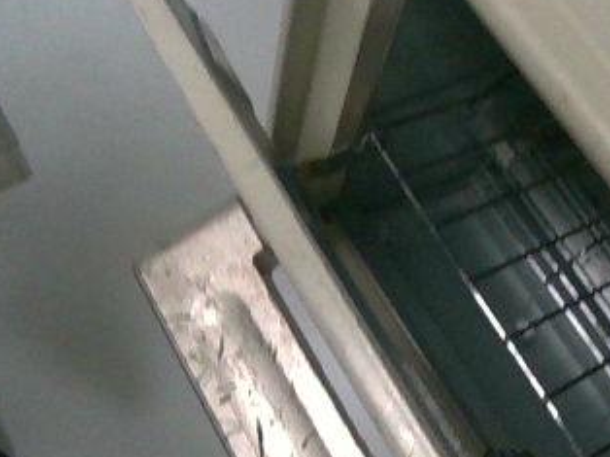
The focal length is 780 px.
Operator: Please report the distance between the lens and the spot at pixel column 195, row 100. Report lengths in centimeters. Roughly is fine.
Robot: I'd estimate 16 centimeters.
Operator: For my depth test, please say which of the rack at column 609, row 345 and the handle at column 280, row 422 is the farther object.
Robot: I think the rack.
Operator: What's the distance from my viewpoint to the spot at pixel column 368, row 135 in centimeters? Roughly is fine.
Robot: That's 28 centimeters.
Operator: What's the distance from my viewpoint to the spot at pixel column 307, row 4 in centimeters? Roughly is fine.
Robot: That's 25 centimeters.
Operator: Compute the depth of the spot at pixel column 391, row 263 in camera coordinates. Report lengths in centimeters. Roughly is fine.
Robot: 32 centimeters.
